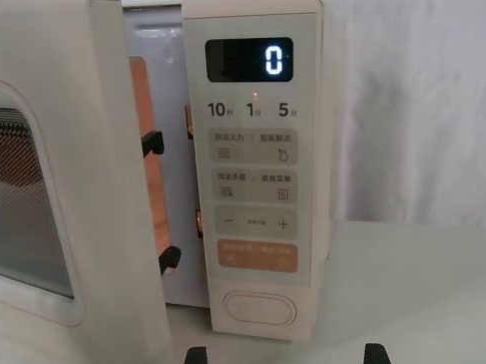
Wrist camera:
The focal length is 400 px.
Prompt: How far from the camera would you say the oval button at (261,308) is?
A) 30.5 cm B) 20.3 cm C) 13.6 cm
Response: A

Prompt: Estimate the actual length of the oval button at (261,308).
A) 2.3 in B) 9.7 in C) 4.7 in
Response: A

